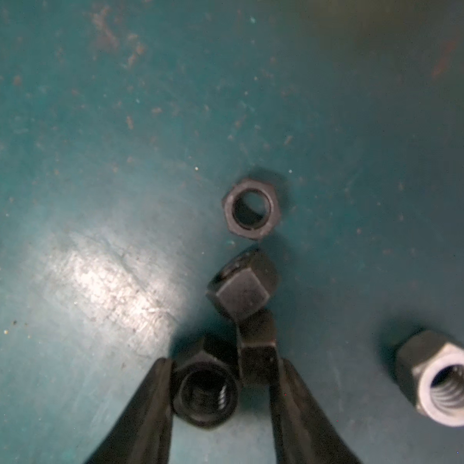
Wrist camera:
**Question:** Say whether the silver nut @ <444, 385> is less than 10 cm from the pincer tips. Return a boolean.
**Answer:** True

